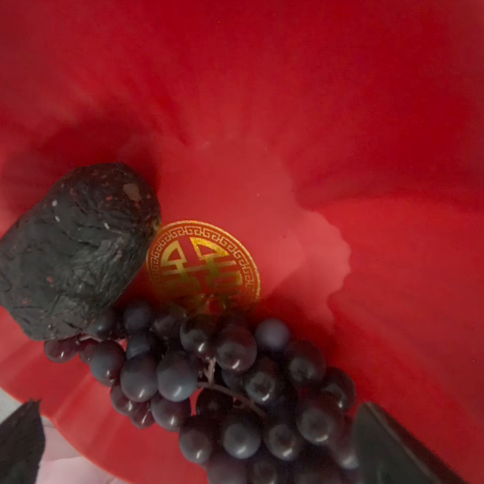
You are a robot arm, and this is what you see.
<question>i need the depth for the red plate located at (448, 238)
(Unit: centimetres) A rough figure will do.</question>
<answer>Roughly 9 cm</answer>
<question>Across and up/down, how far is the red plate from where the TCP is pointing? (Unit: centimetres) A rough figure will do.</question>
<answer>7 cm right, 5 cm up</answer>
